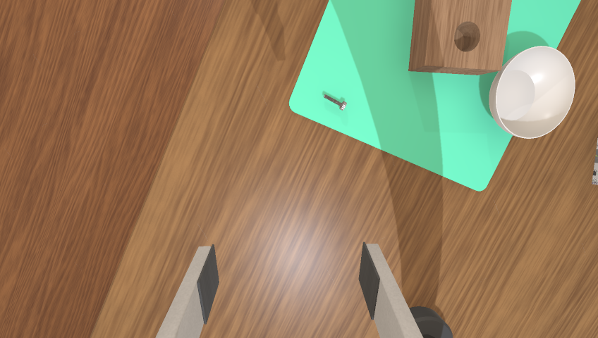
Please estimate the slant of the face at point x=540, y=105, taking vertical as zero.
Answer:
47°
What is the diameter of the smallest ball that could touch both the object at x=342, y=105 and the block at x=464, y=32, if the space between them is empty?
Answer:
8.0 cm
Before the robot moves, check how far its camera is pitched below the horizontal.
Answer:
77°
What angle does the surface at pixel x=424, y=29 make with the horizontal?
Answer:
90°
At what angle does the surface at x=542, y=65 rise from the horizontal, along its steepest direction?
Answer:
49°
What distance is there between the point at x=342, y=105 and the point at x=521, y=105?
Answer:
22.5 cm
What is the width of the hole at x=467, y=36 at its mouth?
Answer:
2.9 cm
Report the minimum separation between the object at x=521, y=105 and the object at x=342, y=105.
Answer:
15.9 cm
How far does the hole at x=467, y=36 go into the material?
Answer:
2.2 cm
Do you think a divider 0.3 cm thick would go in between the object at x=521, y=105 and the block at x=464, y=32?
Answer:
yes
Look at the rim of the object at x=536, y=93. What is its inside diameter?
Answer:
9.6 cm
